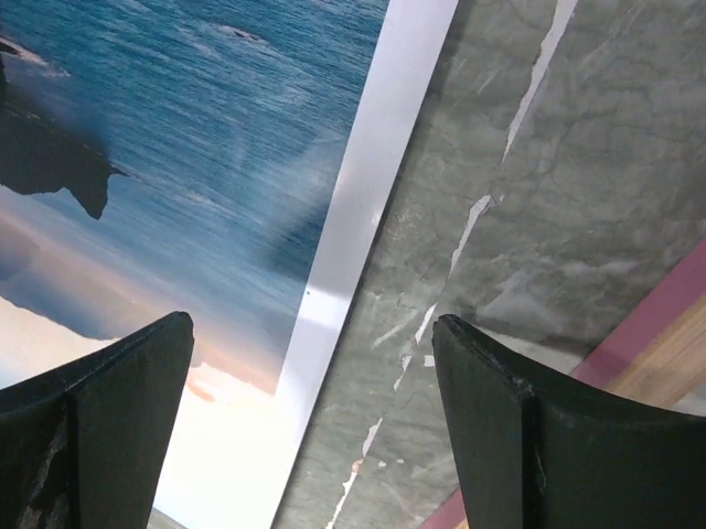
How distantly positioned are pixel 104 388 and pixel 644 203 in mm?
135

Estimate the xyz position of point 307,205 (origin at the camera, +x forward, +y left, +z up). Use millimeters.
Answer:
(156, 15, 19)

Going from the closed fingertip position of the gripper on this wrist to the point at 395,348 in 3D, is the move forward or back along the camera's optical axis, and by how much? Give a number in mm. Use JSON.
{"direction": "forward", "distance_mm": 25}

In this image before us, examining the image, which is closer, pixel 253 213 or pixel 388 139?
pixel 388 139

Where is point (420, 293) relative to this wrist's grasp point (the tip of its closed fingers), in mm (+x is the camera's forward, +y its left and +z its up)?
(11, -35, 8)

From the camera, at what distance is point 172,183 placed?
17.0 cm

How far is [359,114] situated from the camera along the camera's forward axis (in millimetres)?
137

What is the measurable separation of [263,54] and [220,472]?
0.20 metres

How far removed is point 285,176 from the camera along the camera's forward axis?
15.4 centimetres

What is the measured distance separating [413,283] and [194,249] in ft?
0.28

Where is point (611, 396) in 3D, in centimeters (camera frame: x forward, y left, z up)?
(8.3, -4.4, -2.2)

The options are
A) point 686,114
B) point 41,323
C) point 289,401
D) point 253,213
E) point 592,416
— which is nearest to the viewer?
point 592,416

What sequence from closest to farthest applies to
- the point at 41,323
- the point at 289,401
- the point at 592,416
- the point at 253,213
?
the point at 592,416
the point at 253,213
the point at 289,401
the point at 41,323

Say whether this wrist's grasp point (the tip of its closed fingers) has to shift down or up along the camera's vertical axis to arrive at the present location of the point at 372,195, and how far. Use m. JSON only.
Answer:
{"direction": "up", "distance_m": 0.039}

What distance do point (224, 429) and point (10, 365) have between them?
14.6 centimetres

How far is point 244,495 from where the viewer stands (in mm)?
241

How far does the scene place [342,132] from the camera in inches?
5.58

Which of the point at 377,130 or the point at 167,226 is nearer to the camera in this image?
the point at 377,130

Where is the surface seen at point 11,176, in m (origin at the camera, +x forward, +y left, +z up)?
(0.198, 0.147, 0.038)

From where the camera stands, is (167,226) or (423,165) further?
(167,226)

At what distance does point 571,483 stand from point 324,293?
0.11 meters

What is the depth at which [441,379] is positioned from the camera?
13.9 centimetres

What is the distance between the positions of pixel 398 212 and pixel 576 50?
0.06 meters

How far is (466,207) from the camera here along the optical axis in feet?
0.47

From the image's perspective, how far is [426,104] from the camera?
0.440ft

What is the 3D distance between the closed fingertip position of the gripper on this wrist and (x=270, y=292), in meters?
0.04

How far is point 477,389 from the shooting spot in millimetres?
105
